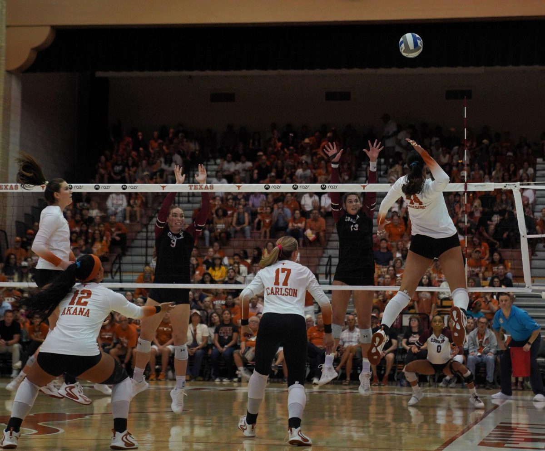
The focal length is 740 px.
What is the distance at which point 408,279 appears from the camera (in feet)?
27.3

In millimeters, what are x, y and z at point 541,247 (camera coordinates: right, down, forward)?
(6546, 537, 18047)

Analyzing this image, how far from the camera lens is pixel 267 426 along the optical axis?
8539 mm

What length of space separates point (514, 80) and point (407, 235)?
996 centimetres

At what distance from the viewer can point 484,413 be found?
987 centimetres

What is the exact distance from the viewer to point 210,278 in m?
14.7

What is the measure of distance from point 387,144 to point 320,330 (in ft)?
29.9

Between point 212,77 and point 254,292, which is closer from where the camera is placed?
point 254,292

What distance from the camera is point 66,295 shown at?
23.1ft

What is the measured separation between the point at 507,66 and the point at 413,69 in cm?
420

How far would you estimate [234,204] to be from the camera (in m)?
18.5

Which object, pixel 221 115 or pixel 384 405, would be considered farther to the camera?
pixel 221 115

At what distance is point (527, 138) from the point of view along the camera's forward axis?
23047 mm

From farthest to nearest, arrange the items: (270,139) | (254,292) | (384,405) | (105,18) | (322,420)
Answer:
(270,139)
(105,18)
(384,405)
(322,420)
(254,292)

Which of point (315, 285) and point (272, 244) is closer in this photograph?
point (315, 285)

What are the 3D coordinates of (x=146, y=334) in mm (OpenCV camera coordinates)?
(-1660, 1433, 9719)

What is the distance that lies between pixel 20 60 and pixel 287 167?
7.56 meters

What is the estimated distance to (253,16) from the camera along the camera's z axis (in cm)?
1766

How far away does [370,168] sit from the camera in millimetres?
9555

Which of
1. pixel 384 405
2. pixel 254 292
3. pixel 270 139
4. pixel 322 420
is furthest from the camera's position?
pixel 270 139

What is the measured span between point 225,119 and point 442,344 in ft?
49.7

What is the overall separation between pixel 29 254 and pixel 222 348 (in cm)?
484

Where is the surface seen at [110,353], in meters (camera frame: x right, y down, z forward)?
(-3.24, 2.56, 14.84)
